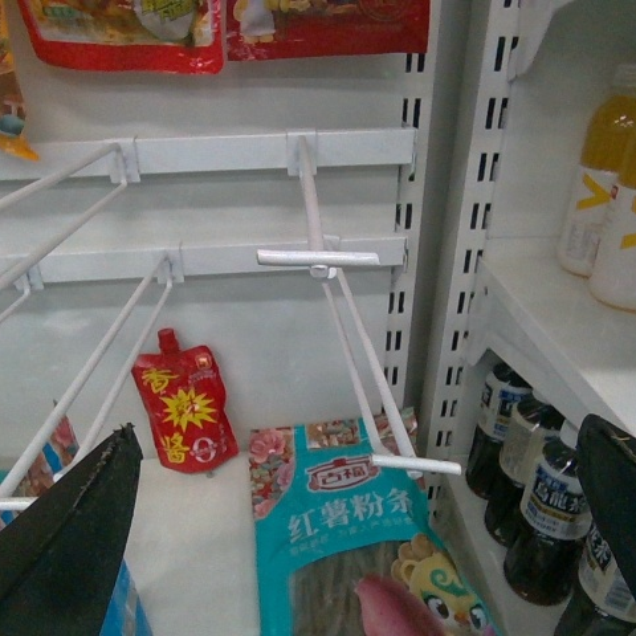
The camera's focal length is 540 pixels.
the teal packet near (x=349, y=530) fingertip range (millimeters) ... 421
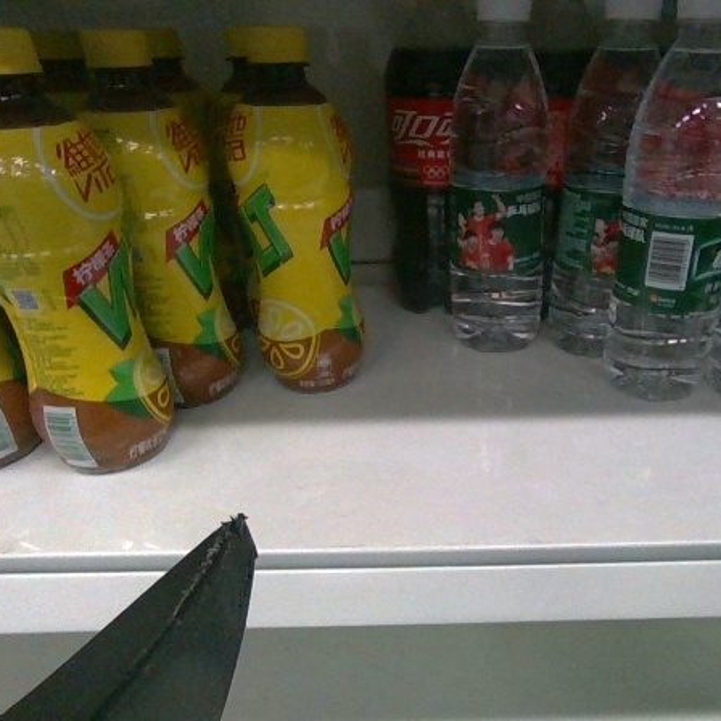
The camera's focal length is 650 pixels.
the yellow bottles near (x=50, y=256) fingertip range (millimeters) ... 266
